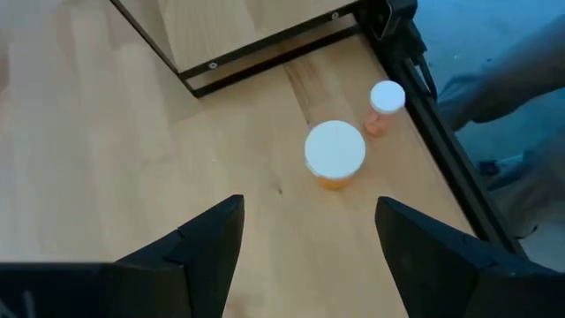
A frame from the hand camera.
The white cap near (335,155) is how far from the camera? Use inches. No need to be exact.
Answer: approx. 8 inches
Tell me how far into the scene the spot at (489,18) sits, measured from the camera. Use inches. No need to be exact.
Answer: approx. 40 inches
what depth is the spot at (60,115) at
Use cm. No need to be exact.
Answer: approx. 34 centimetres
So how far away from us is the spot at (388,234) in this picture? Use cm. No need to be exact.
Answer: approx. 10 centimetres
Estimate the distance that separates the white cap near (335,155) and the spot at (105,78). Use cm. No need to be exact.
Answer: approx. 31 centimetres
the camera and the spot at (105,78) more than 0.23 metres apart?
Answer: yes
